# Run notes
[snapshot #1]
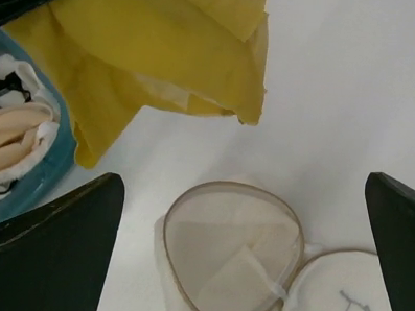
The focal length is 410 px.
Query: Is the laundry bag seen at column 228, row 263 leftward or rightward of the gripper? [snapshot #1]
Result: left
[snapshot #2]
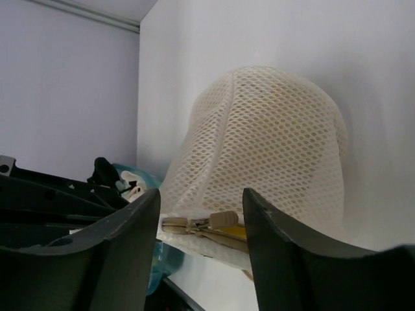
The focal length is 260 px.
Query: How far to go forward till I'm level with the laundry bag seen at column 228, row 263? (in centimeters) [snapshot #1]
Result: 9.7 cm
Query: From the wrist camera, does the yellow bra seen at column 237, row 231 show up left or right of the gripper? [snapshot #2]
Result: right
